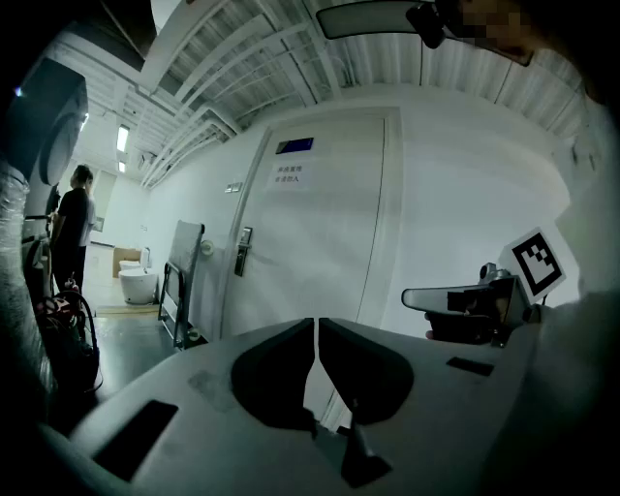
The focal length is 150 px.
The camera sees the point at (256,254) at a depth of 877 millimetres.
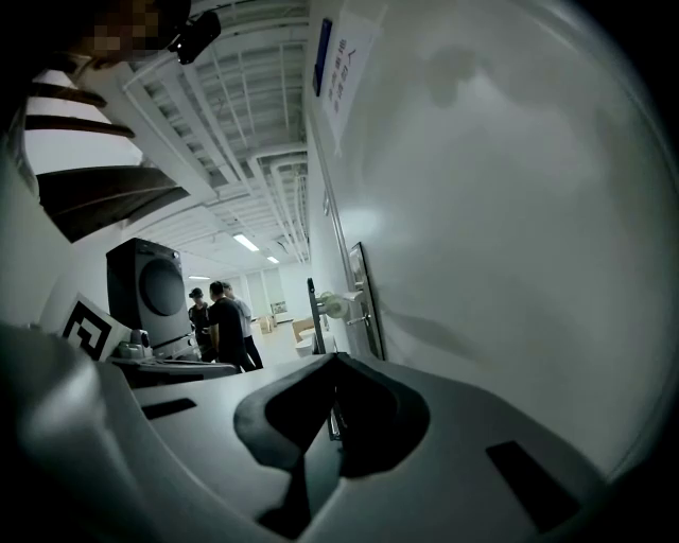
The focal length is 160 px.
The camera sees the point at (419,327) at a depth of 219 millimetres.
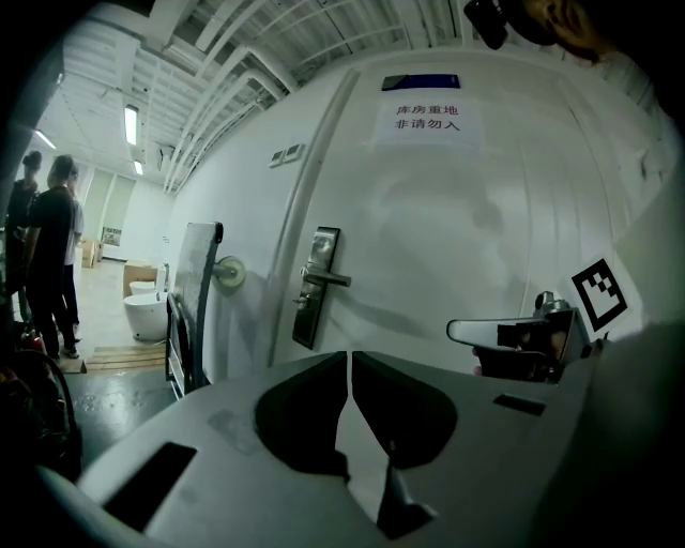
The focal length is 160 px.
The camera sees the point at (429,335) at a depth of 291 millimetres.
